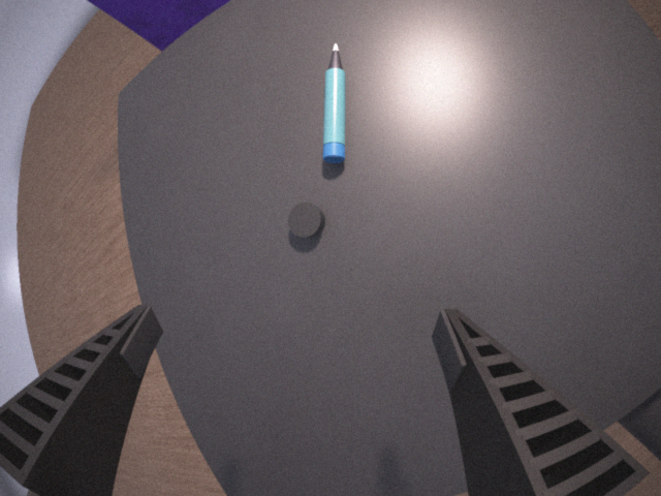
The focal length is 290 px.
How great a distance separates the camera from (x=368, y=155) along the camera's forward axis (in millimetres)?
222

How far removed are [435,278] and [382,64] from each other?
19.0cm

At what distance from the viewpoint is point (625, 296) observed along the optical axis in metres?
0.154

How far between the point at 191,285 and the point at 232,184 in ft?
0.359

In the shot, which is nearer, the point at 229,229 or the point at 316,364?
the point at 316,364

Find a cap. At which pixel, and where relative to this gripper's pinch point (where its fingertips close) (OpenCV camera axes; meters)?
[306,220], offset (-0.003, -0.050, 0.120)

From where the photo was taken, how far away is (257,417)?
24.2 centimetres

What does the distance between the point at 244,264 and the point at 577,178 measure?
0.984ft

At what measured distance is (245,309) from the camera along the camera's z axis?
0.813 feet

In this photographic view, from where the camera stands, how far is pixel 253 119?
0.833 feet

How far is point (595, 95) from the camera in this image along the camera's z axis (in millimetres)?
162

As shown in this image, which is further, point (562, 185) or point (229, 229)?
point (229, 229)

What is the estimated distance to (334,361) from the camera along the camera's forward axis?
0.735 ft

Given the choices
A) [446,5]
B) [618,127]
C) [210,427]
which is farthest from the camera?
[210,427]

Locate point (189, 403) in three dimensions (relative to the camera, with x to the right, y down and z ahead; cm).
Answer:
(-15.9, 17.6, 26.7)

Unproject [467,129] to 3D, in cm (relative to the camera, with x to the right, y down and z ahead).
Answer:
(10.9, -9.5, 20.0)

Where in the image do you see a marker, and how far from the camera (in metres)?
(335, 111), 0.213 metres

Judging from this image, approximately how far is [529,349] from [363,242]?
0.530 feet

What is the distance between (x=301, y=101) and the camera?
241mm
